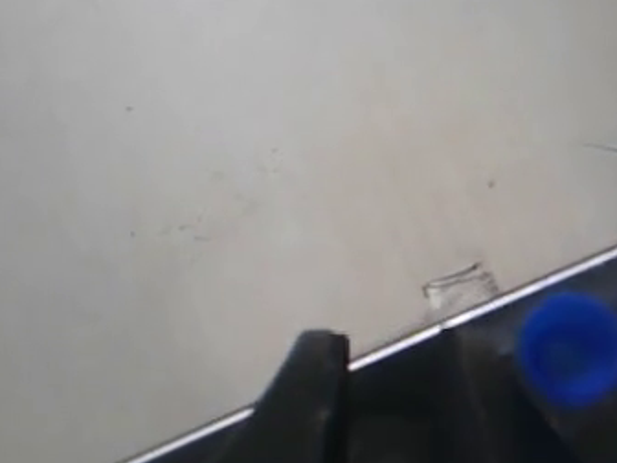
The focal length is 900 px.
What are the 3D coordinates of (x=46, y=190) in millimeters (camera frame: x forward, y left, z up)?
(241, 67, 11)

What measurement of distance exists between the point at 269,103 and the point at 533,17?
0.235 feet

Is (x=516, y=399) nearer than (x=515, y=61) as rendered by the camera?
Yes

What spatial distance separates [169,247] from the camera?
23.2 cm

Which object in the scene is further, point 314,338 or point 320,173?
point 320,173

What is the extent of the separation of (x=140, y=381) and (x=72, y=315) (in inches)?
0.95

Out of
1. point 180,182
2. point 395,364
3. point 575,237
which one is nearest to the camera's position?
point 395,364

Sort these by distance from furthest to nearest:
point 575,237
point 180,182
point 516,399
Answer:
point 180,182
point 575,237
point 516,399

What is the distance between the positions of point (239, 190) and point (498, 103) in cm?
6.9

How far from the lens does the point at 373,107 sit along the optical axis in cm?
22.8

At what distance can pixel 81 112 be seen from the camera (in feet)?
0.795

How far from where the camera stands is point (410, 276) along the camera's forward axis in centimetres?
22.0

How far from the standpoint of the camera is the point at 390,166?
0.225m

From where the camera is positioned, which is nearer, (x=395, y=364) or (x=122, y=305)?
(x=395, y=364)

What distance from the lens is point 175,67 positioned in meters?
0.240

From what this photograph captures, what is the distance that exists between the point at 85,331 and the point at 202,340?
0.030 metres

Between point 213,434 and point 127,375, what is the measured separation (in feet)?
0.330

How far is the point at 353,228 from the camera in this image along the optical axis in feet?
0.736

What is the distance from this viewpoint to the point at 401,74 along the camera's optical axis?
0.750 ft

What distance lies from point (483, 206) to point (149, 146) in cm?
8.7

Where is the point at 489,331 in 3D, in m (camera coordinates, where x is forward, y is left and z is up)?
(0.127, -0.025, -0.014)

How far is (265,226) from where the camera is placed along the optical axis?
0.228 m

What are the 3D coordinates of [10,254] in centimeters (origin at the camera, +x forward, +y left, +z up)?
(23.9, 7.5, -0.5)
